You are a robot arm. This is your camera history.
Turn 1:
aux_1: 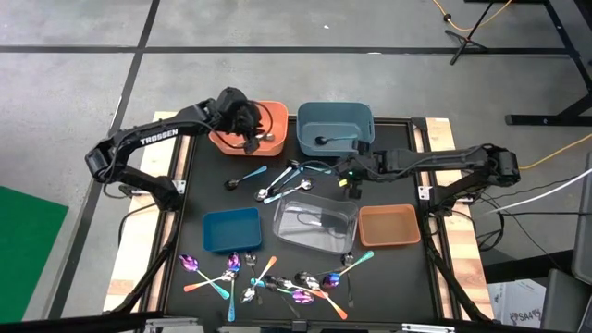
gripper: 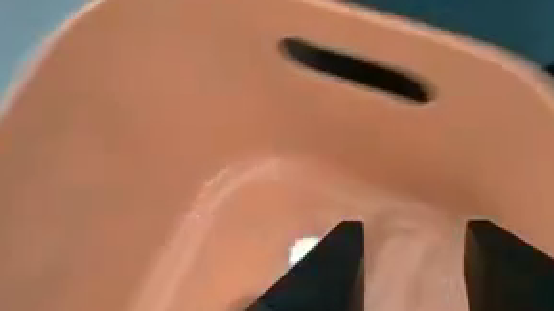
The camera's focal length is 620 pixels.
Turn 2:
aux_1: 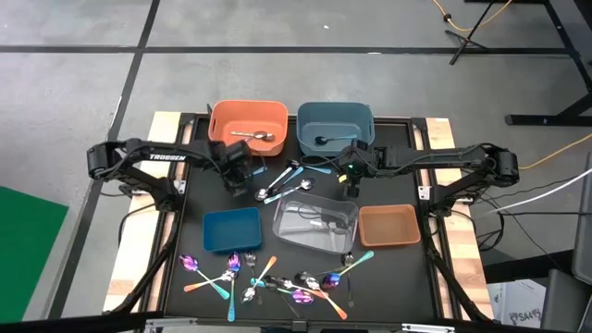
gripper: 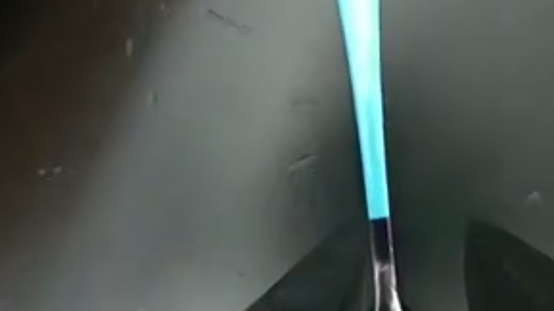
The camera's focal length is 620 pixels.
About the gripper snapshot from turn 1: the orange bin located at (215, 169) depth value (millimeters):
305
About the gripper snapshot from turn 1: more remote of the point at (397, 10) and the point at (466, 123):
point at (397, 10)
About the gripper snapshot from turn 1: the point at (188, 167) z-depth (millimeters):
295
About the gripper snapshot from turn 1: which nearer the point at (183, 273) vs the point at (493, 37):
point at (493, 37)
